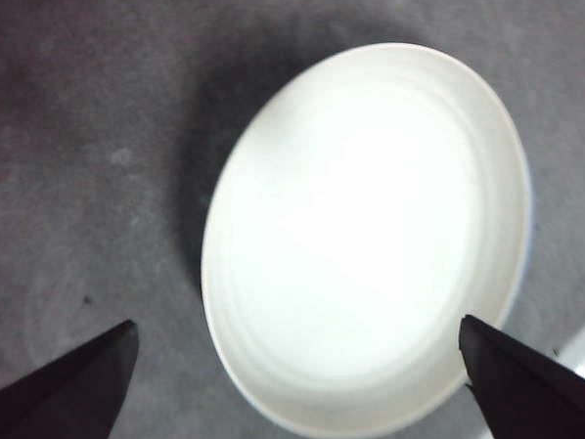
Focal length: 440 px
Any idea how far the surface at column 336, row 107 is from the white plate seen at column 372, row 224 in cm? Reply in plain English. Around 6.9 cm.
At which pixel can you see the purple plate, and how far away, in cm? I don't see the purple plate anywhere in the frame.
